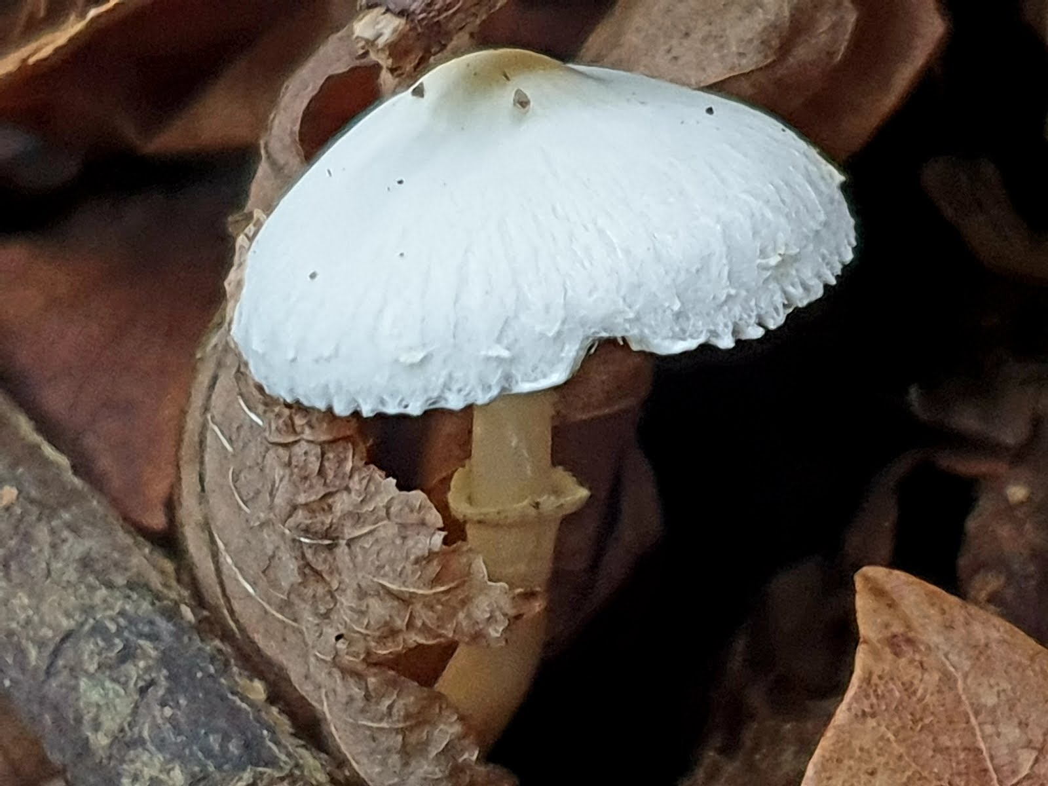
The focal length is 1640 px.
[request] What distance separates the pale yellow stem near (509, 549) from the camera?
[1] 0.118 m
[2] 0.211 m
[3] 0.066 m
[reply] [1]
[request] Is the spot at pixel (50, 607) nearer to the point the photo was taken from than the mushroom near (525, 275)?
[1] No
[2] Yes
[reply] [1]
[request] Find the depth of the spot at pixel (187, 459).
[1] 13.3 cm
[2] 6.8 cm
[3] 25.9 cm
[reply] [1]
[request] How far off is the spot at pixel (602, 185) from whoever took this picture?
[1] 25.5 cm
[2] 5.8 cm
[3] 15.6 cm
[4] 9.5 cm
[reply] [4]
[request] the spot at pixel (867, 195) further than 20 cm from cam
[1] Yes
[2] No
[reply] [2]
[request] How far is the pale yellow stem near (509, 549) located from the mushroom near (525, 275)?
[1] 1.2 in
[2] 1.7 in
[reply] [1]
